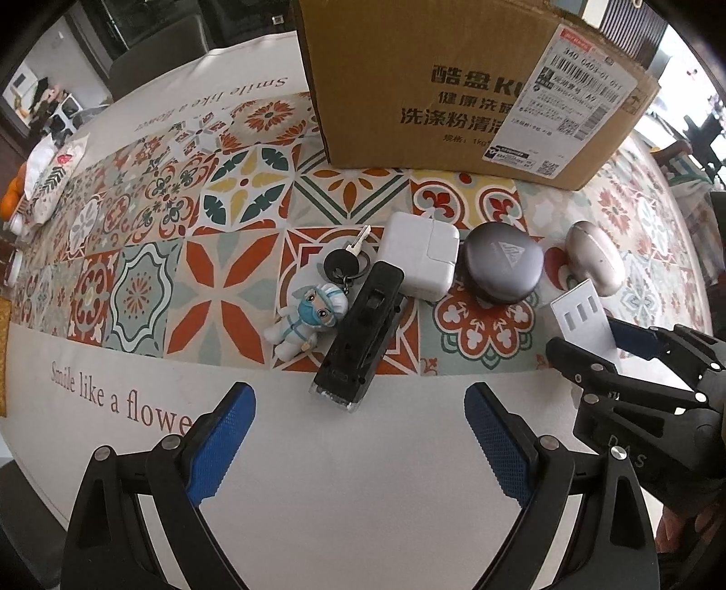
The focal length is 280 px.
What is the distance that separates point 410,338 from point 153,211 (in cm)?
26.1

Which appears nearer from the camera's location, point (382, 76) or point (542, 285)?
point (382, 76)

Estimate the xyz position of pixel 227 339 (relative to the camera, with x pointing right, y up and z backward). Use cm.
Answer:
(-8.8, -2.1, -17.0)

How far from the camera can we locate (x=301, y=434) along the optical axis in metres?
0.153

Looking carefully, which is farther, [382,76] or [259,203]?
[259,203]

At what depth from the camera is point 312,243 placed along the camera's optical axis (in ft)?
0.605

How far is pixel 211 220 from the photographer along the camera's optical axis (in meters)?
0.196

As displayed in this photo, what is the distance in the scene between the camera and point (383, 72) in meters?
0.110

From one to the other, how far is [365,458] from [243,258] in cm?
15.5

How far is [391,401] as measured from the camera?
0.511 ft

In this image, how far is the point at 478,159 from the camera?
173 mm

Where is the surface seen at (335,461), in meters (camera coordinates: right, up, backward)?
(-0.015, -0.090, -0.148)

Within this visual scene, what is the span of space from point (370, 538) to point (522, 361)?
0.151 meters

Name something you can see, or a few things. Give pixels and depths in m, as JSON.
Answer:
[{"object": "white charger", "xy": [419, 253], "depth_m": 0.148}, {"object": "grey round case", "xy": [501, 263], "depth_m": 0.145}, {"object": "key", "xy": [313, 312], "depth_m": 0.146}, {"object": "cloth", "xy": [340, 476], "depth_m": 0.145}, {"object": "cardboard box", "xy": [453, 76], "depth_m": 0.107}]

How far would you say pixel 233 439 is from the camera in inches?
3.43

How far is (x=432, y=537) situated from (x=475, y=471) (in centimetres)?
5.3

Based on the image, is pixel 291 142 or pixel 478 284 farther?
pixel 291 142

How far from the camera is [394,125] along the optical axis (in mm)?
151
